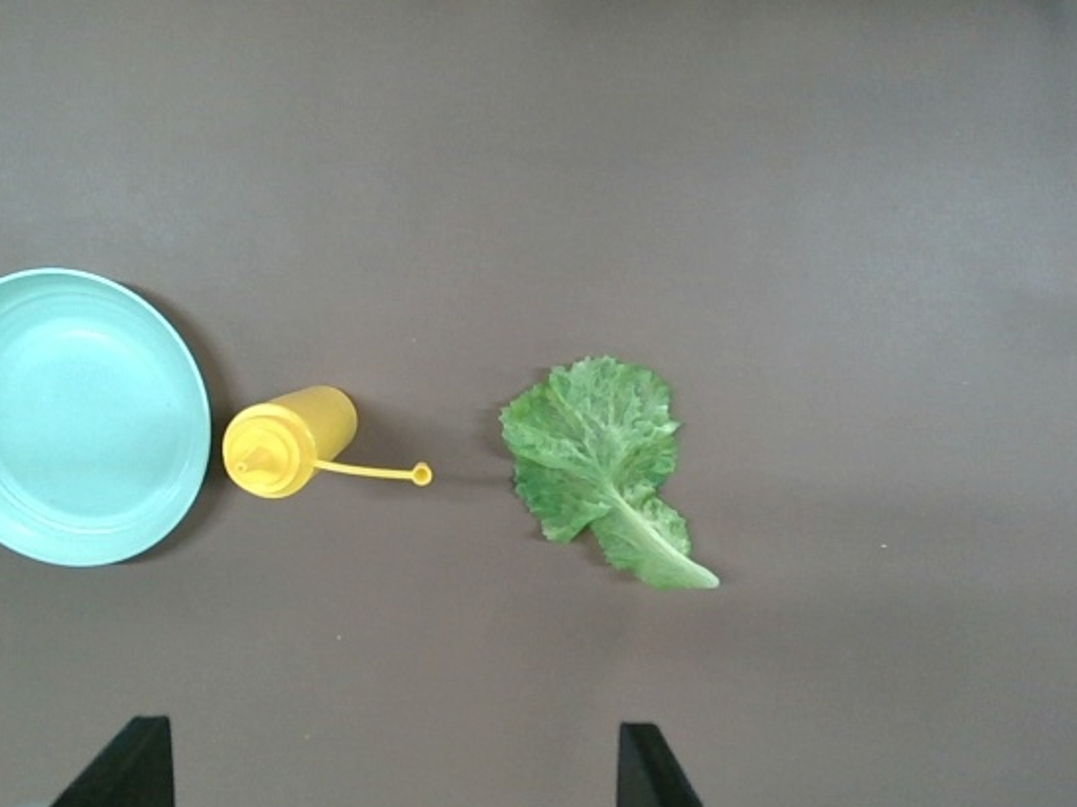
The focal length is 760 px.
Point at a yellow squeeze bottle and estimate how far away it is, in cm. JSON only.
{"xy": [282, 439], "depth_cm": 36.9}
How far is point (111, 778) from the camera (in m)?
0.12
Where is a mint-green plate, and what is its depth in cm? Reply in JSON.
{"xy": [63, 398], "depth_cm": 52.2}
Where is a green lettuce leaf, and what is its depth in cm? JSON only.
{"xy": [589, 434], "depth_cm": 49.3}
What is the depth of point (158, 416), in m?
0.52
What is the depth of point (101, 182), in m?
0.50
